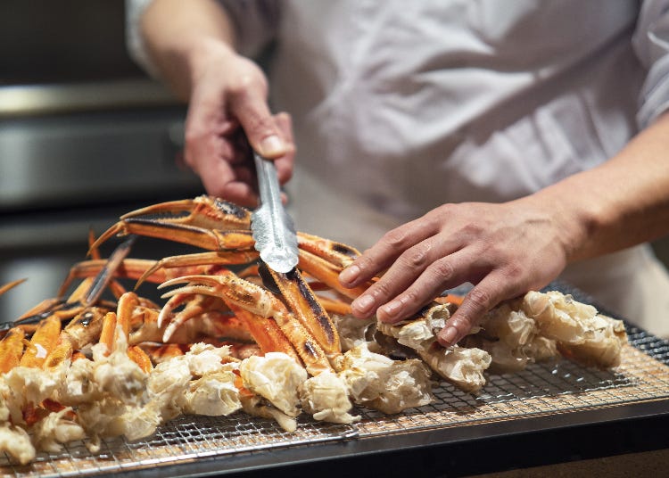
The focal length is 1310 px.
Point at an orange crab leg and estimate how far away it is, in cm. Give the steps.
Location: (259, 308)
Edge pixels: (178, 277), (330, 366)
Size in the image = sqrt((330 - 178)^2 + (366 - 277)^2) = 176 px
Physical size ≈ 12.8 cm
Depth = focal length * physical size / size in the image = 1310 * 12.8 / 176 = 95.3 cm
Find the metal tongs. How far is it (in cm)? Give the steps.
Location: (273, 221)
Edge pixels: (259, 154), (283, 273)
Size in the image = sqrt((283 - 259)^2 + (273 - 154)^2) = 121 px
Physical size ≈ 9.6 cm
Depth = focal length * physical size / size in the image = 1310 * 9.6 / 121 = 103.9 cm
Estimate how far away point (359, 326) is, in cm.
99.0
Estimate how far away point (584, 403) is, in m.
0.940
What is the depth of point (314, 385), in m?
0.895
